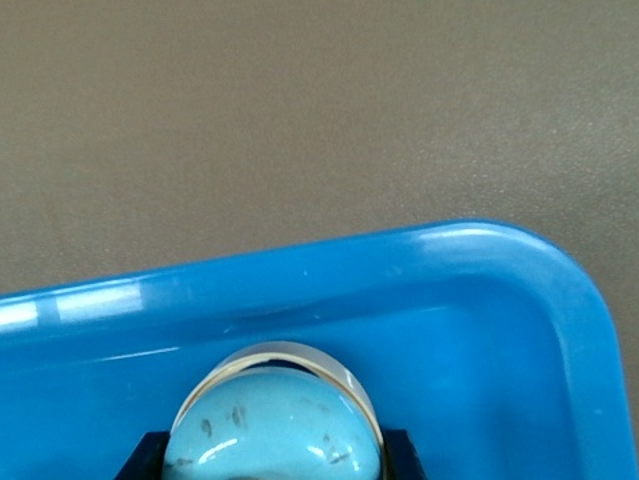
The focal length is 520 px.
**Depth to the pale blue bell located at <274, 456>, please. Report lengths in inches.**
The camera is 4.6 inches from the pale blue bell located at <274, 456>.

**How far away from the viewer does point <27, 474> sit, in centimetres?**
15.9 centimetres, roughly.

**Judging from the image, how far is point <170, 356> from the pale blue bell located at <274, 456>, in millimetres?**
About 56 millimetres.

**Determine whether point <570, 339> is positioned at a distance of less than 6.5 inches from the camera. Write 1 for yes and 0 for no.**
1

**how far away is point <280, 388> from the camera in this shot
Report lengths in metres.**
Somewhere near 0.127 metres.

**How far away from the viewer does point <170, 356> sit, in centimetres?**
15.7 centimetres or so.

